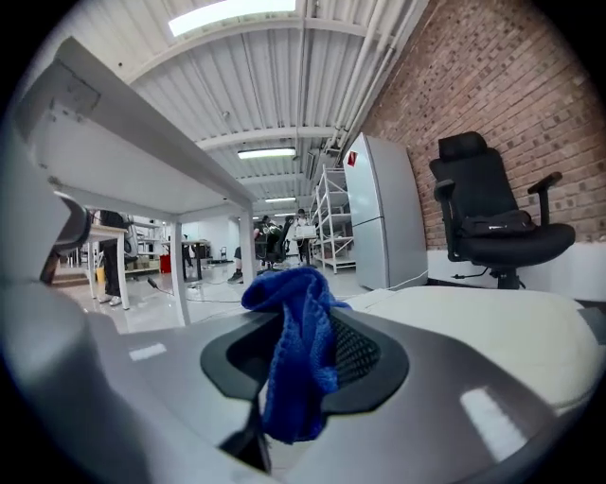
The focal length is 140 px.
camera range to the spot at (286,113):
206 cm.
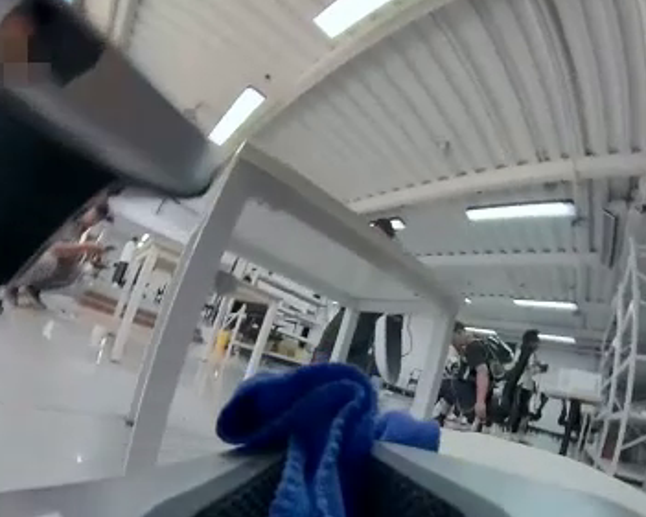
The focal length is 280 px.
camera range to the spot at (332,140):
334 cm.
